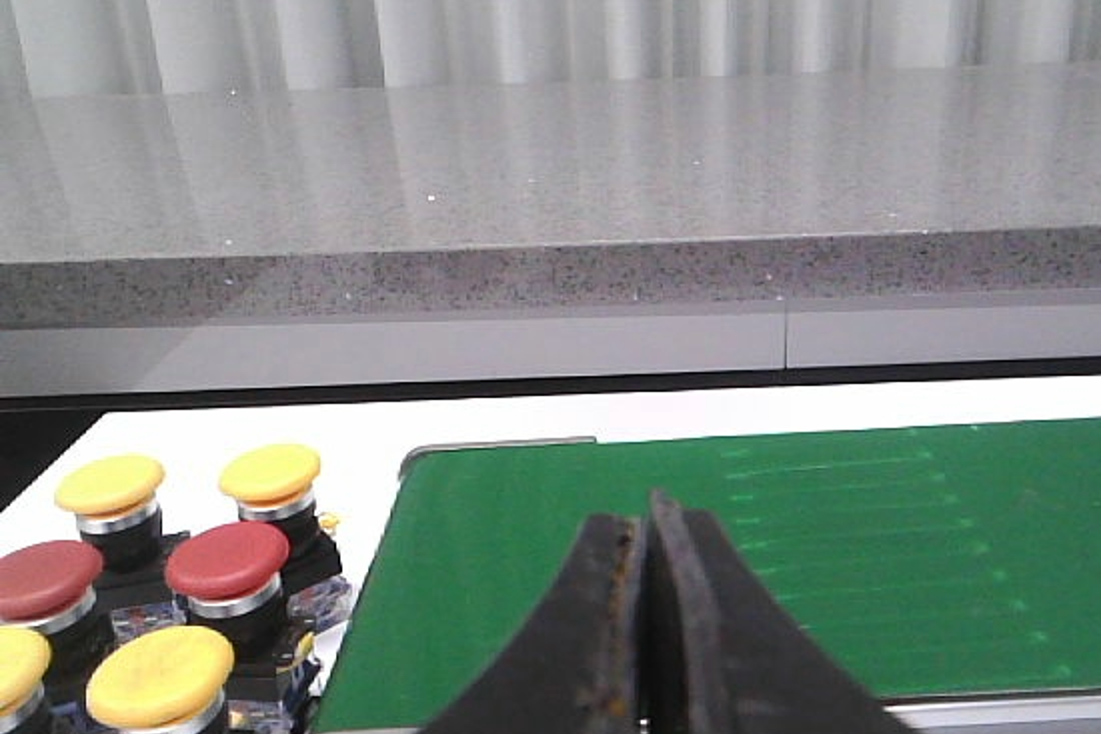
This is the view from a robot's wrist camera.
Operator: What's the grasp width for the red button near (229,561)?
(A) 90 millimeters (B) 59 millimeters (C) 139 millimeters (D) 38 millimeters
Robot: D
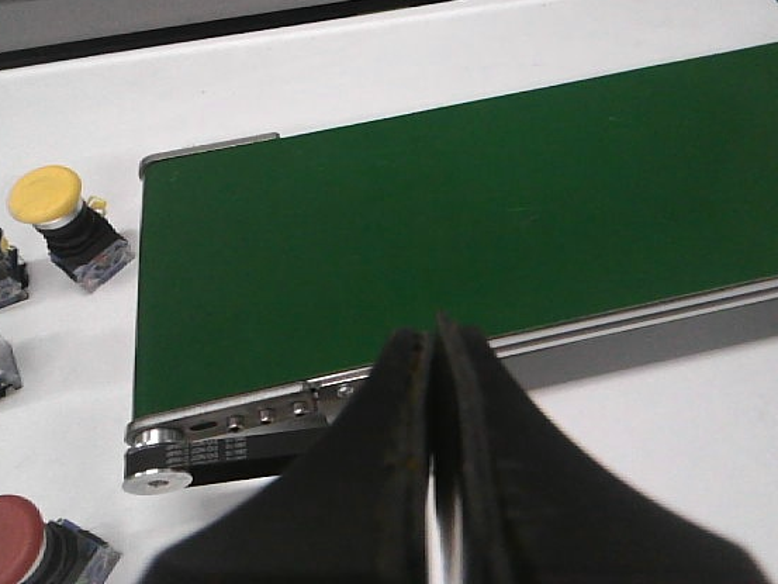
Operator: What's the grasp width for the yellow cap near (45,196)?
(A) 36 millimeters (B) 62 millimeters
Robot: A
